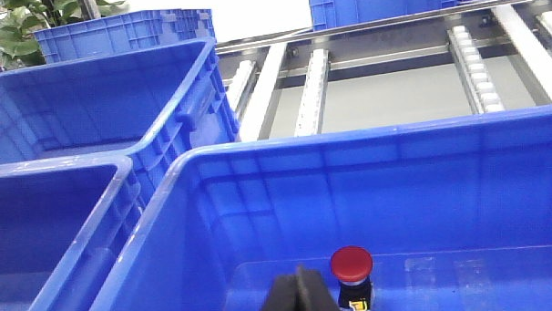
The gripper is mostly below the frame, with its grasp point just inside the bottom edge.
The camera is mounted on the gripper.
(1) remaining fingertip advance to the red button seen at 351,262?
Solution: 25.5 centimetres
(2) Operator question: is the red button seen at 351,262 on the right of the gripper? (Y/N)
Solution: Y
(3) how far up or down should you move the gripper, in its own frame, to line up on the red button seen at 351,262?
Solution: down 13.6 centimetres
